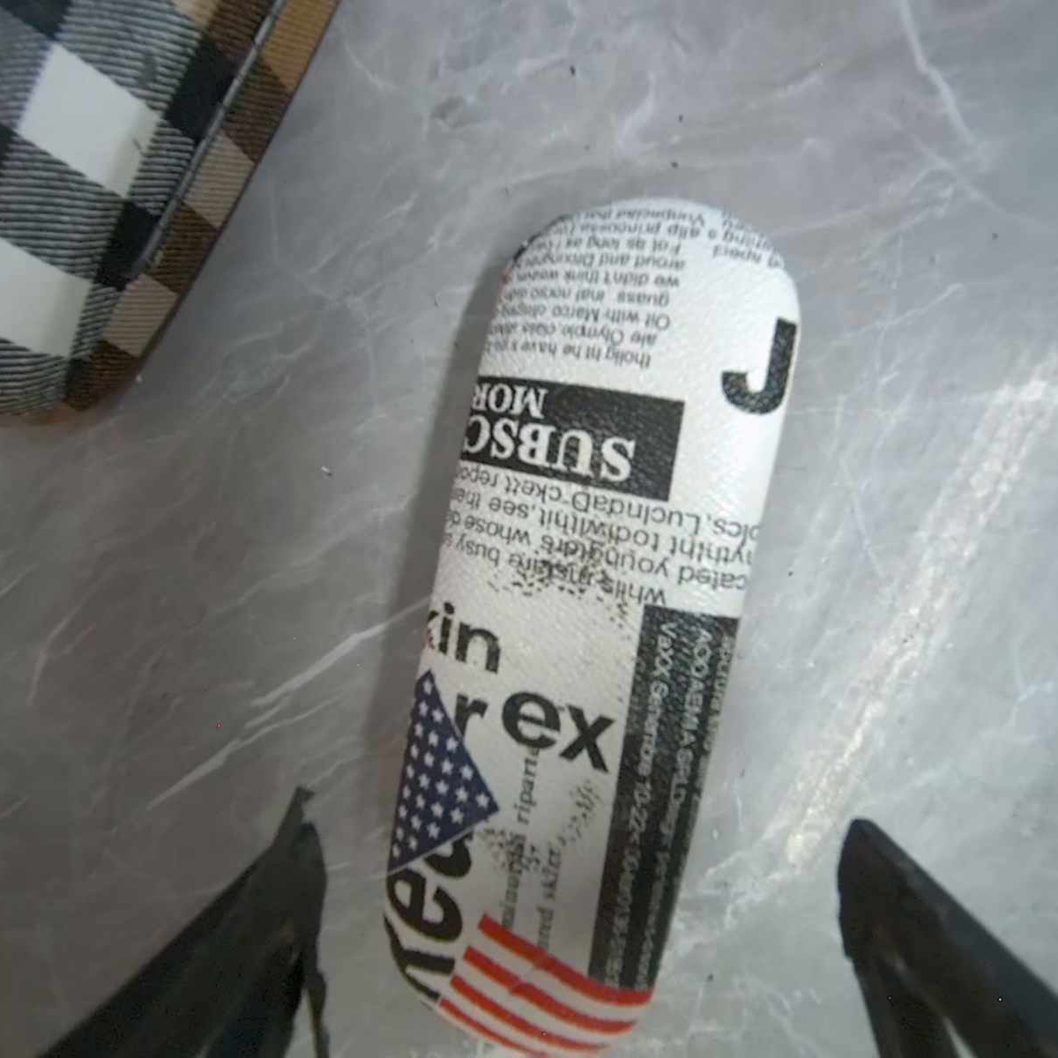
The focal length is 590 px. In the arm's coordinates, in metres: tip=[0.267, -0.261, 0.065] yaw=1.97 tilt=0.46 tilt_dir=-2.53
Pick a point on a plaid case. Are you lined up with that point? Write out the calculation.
Plaid case: pixel (48, 115)
Where the gripper would land: (594, 822)
Gap right in the picture ≈ -0.096 m
Gap up in the picture ≈ 0.118 m
Picture right, in the arm's axes = (cos(yaw), sin(yaw)) = (cos(1.97), sin(1.97)) = (-0.389, 0.921)
Picture up, in the arm's axes = (-sin(yaw), cos(yaw)) = (-0.921, -0.389)
Move = gap right × picture right + gap up × picture up = -0.096 × (-0.389, 0.921) + 0.118 × (-0.921, -0.389) = (-0.071, -0.134) m
Target = tip + move = (0.267, -0.261) + (-0.071, -0.134) = (0.196, -0.395) m
Length of the move = √((-0.071)² + (-0.134)²) = 0.152 m
Lined up (within 0.02 m)? 0.152 ≥ 0.02, so no
